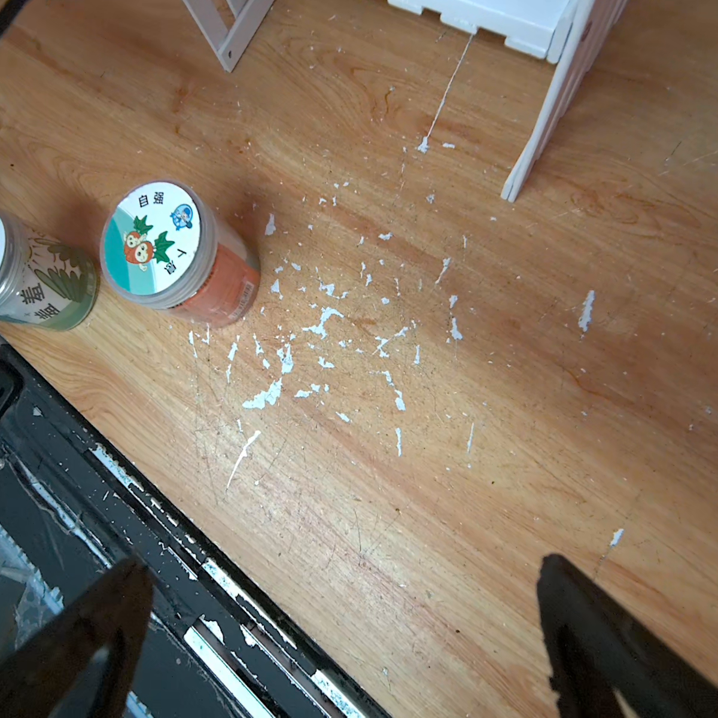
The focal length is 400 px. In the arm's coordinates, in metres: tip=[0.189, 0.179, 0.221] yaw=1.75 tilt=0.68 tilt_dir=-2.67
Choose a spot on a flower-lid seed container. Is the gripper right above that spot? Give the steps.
Flower-lid seed container: at (3, 273)
Spot straight below the gripper: (406, 478)
Offset right in the image ≈ -0.293 m
Offset up in the image ≈ 0.139 m
Image right, in the arm's axes = (cos(yaw), sin(yaw)) = (cos(1.75), sin(1.75)) = (-0.178, 0.984)
Image up, in the arm's axes = (-sin(yaw), cos(yaw)) = (-0.984, -0.178)
Move = offset right × image right + offset up × image up = -0.293 × (-0.178, 0.984) + 0.139 × (-0.984, -0.178) = (-0.085, -0.313) m
New position = tip + move = (0.189, 0.179) + (-0.085, -0.313) = (0.104, -0.134) m
Length of the move = √((-0.085)² + (-0.313)²) = 0.324 m
Lined up (within 0.02 m)? 0.324 ≥ 0.02, so no
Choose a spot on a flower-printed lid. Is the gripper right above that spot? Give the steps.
Flower-printed lid: at (155, 222)
Spot straight below the gripper: (406, 478)
Offset right in the image ≈ -0.159 m
Offset up in the image ≈ 0.161 m
Image right, in the arm's axes = (cos(yaw), sin(yaw)) = (cos(1.75), sin(1.75)) = (-0.178, 0.984)
Image up, in the arm's axes = (-sin(yaw), cos(yaw)) = (-0.984, -0.178)
Move = offset right × image right + offset up × image up = -0.159 × (-0.178, 0.984) + 0.161 × (-0.984, -0.178) = (-0.130, -0.185) m
New position = tip + move = (0.189, 0.179) + (-0.130, -0.185) = (0.059, -0.006) m
Length of the move = √((-0.130)² + (-0.185)²) = 0.226 m
Lined up (within 0.02 m)? 0.226 ≥ 0.02, so no
